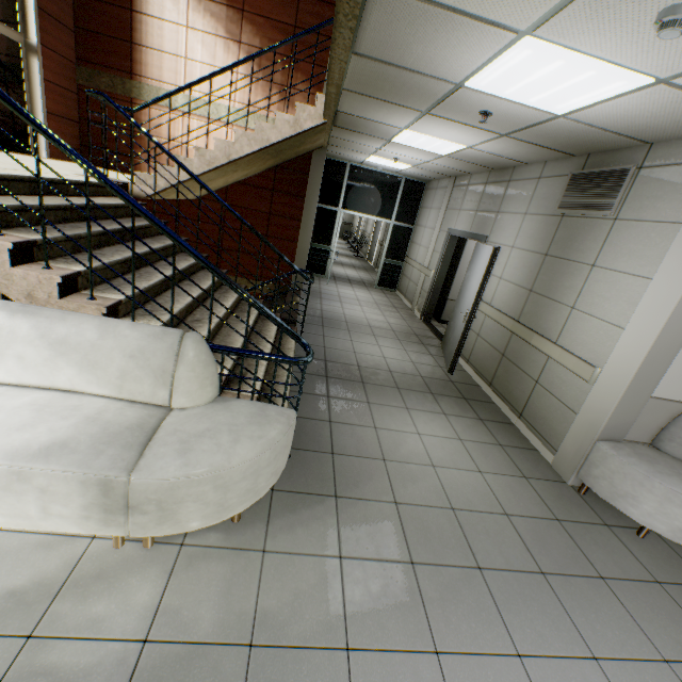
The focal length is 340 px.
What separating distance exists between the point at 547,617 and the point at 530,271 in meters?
3.95

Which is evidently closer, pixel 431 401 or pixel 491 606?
pixel 491 606

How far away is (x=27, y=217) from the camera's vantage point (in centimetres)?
278

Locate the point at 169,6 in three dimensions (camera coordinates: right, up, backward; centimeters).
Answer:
(-322, 628, -641)

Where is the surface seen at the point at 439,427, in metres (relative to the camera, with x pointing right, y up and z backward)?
(1.15, -1.01, -3.98)

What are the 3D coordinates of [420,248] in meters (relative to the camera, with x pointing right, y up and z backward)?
(2.17, 2.52, -9.33)

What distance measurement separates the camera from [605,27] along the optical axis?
185 centimetres

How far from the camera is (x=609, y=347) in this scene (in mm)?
3359

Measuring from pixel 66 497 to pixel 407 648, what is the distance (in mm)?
1977

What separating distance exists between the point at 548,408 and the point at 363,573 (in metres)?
2.98

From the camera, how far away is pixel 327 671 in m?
1.68

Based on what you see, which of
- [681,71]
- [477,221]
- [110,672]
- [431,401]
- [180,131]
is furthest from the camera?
[180,131]

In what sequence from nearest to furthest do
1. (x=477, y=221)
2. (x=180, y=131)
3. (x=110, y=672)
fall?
1. (x=110, y=672)
2. (x=477, y=221)
3. (x=180, y=131)

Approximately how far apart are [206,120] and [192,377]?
23.3 feet

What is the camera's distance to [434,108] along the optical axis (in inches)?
146

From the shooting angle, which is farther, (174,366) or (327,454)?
(327,454)

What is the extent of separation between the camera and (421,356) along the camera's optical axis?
604 centimetres

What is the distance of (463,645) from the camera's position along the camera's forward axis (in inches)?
75.6

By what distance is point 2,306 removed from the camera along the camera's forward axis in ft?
6.96

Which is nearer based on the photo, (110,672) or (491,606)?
(110,672)

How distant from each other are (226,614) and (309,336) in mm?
4242

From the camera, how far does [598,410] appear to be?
10.9 feet

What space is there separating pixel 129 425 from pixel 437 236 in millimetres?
7775
